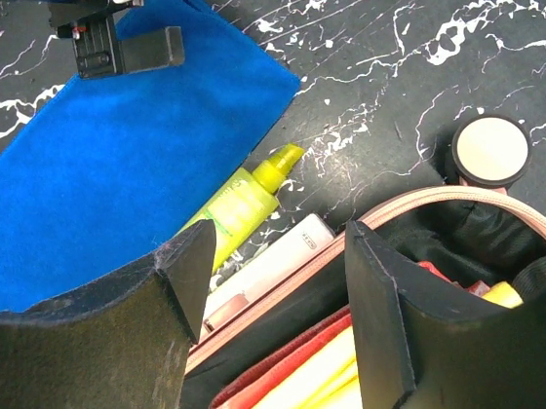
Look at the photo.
1. If the robot picked up the blue towel at <130, 148>, would it need to carry it left or right to reach the round compact?
Options: left | right
right
2. Does a 0.1m forward stroke of the gripper carry the fingertips past the blue towel at <130, 148>?
Options: No | Yes
No
